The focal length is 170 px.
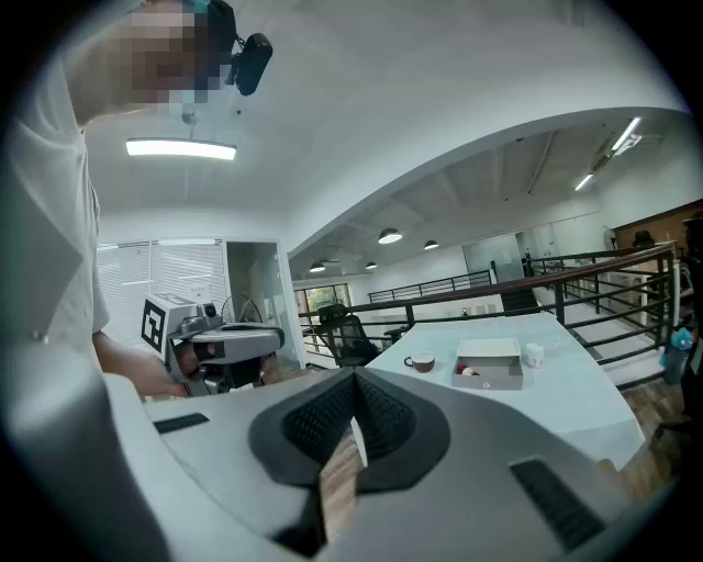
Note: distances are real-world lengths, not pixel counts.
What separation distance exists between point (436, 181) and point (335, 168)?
10.450 ft

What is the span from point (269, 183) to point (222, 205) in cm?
102.2

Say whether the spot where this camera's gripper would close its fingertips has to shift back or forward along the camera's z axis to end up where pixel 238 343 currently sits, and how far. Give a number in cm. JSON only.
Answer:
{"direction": "forward", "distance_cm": 5.1}

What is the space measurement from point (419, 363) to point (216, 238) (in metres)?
2.965

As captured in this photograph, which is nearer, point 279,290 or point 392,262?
point 279,290

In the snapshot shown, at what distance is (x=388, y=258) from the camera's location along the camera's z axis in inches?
277.72

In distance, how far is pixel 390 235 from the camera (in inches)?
128.54

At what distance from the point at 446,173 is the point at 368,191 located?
10.797 ft

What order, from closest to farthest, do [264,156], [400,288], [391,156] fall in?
[391,156], [264,156], [400,288]

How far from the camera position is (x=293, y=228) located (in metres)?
2.800

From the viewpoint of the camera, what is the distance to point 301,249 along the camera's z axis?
9.550 feet

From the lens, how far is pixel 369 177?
5.437 ft

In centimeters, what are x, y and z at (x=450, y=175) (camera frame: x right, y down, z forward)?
(247.1, -280.8, 343.4)

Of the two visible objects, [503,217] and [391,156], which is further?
[503,217]

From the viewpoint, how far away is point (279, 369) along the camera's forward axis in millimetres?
2862

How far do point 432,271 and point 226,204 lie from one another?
676.1 cm

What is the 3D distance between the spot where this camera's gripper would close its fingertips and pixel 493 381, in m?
0.591

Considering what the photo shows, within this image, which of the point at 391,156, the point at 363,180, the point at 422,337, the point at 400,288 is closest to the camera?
the point at 422,337

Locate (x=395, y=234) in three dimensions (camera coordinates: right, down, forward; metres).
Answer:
(0.853, -1.029, 3.256)

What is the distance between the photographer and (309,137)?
2.039 m

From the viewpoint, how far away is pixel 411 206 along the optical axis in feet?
16.107

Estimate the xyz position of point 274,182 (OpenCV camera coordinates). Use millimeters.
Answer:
(-1617, -2057, 2843)

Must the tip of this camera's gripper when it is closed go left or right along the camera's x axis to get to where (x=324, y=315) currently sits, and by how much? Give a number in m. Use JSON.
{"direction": "left", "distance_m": 0.294}

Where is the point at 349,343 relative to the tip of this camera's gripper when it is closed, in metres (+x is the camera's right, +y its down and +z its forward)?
(-0.037, 0.521, 1.466)

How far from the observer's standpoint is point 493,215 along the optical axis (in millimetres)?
4634

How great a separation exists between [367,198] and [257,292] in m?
2.889
